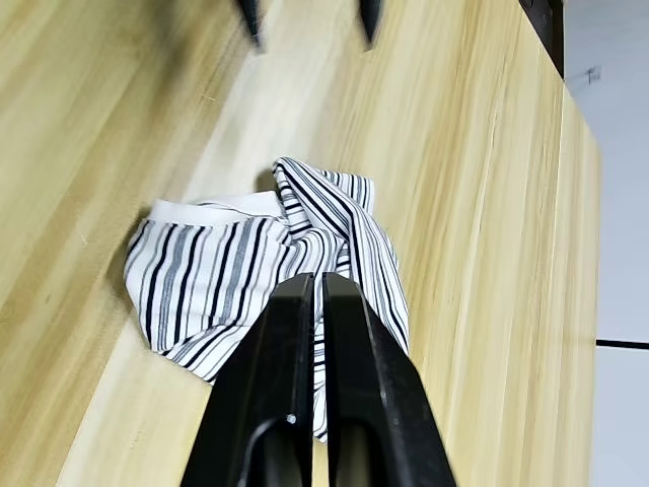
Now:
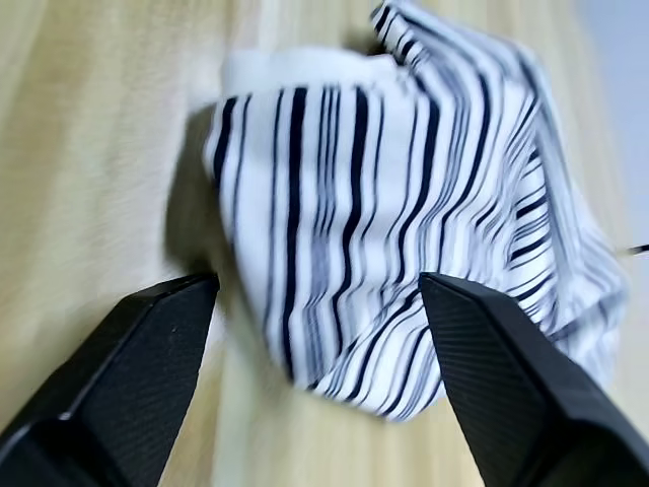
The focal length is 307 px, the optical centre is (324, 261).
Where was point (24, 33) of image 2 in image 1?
[66, 181]
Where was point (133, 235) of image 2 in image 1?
[92, 269]
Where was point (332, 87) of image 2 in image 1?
[190, 225]
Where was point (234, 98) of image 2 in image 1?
[149, 221]
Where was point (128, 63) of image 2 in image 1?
[111, 193]
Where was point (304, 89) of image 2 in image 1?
[176, 224]
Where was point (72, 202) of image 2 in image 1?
[70, 253]
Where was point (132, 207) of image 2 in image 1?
[95, 257]
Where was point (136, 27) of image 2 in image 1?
[120, 176]
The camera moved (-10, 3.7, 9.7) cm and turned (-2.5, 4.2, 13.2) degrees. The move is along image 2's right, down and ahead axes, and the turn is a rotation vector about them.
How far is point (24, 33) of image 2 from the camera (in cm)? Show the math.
Match in image 1: (66, 181)
Lens distortion: too large to triangulate
Depth by eye ~ 7.0 cm
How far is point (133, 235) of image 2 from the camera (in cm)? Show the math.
Match in image 1: (92, 269)
Lens distortion: small
Without the rotation = (92, 269) rotated by (2.5, -4.2, -13.2) degrees = (63, 314)
Parallax in y = 314 - 235 = 79 px
Pixels from centre = 314 - 261 = 53 px
Depth = (focal length * move down - pixels from centre * move ahead) / parallax = (307 * 3.7 - 53 * 9.7) / 79 = (1135.9 - 514.1) / 79 = 621.8 / 79 = 7.9 cm
